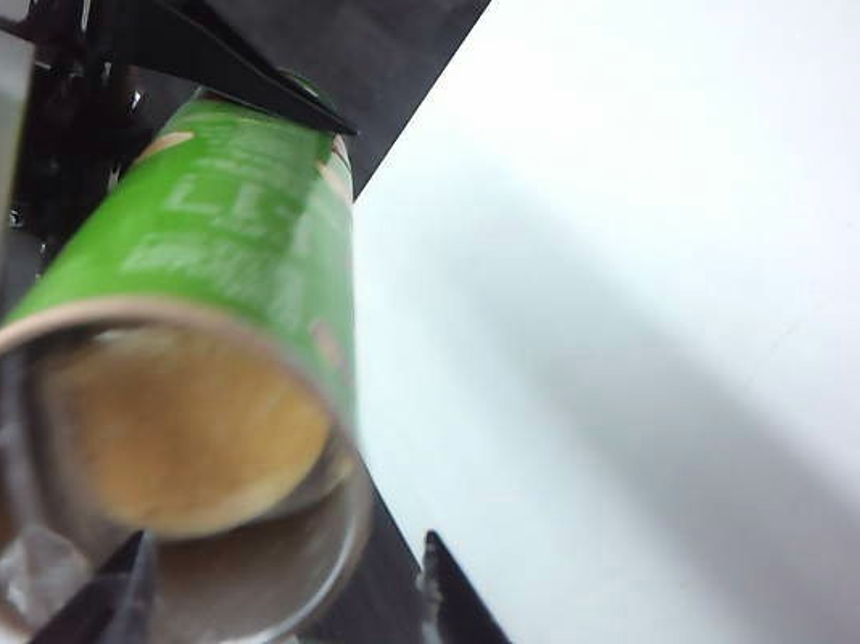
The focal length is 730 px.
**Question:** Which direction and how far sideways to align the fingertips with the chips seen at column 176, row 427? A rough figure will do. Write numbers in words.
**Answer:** left two centimetres

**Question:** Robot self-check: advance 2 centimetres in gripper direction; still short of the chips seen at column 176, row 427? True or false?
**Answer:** true

